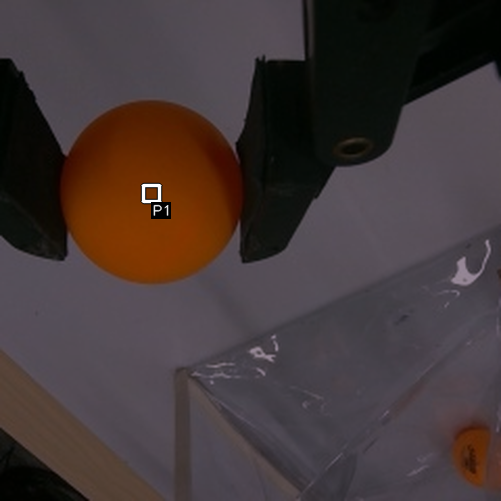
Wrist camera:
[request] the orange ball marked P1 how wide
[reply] 0.035 m
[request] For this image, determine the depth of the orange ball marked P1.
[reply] 0.079 m
